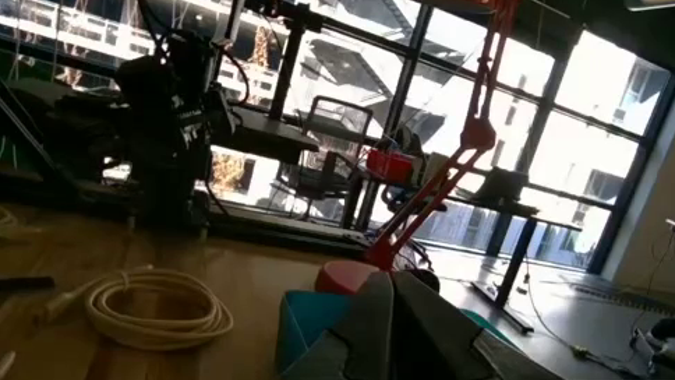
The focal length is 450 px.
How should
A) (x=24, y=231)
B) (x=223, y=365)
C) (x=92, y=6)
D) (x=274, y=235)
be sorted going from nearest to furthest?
1. (x=223, y=365)
2. (x=24, y=231)
3. (x=274, y=235)
4. (x=92, y=6)

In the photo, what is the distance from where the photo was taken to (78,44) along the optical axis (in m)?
3.252

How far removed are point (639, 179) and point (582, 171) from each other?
73.0cm

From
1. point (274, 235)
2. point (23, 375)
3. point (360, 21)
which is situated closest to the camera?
point (23, 375)

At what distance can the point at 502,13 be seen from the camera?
2.016ft

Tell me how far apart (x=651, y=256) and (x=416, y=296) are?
5.876 meters

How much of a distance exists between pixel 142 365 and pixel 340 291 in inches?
11.36

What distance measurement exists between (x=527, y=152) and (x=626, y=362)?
213.4 cm

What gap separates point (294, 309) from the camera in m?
0.458

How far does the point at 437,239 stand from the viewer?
4.360 meters

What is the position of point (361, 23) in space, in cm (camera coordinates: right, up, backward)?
(20.8, 139.7, -383.9)

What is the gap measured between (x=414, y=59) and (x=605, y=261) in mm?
3293

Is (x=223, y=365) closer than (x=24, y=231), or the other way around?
(x=223, y=365)

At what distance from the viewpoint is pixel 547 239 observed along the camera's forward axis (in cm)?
482.8

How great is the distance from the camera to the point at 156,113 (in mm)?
562

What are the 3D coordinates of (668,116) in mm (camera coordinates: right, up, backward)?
(3503, 775, -4633)

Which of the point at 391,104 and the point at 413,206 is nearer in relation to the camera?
the point at 413,206

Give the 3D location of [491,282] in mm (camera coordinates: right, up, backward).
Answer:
(1323, -797, -3777)

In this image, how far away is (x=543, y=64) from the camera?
425.5cm

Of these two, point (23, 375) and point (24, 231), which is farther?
point (24, 231)

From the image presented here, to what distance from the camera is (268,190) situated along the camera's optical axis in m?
3.227

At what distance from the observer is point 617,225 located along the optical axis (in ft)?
16.265

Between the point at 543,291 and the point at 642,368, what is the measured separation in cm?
119.3
